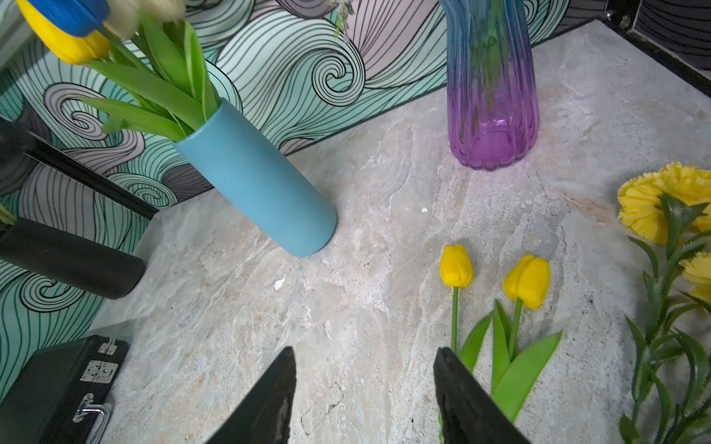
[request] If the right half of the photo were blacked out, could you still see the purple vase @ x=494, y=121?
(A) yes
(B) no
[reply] B
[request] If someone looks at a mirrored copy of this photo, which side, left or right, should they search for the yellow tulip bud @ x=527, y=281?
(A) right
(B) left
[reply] B
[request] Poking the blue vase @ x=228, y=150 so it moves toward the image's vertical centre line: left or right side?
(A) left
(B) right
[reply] A
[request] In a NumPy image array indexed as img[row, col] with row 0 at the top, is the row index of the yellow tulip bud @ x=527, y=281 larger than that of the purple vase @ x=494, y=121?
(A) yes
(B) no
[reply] A
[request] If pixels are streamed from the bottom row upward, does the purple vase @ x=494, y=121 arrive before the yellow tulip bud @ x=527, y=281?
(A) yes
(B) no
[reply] B
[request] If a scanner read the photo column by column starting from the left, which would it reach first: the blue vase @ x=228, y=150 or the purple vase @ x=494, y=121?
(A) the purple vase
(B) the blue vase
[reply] B
